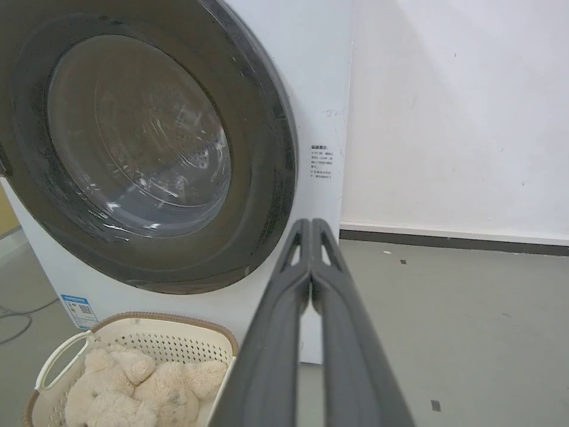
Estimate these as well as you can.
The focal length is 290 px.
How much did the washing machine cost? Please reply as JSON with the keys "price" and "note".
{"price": null, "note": "The photo can't show what the machine cost."}

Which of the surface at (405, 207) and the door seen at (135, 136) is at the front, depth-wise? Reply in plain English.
The door seen at (135, 136) is closer.

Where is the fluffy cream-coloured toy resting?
It is in the basket in front of the washing machine.

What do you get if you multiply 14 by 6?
Multiplying 14 by 6 gives 84.

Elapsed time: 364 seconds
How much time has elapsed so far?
364 seconds

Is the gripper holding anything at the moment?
No, the gripper doesn't appear to be holding anything.

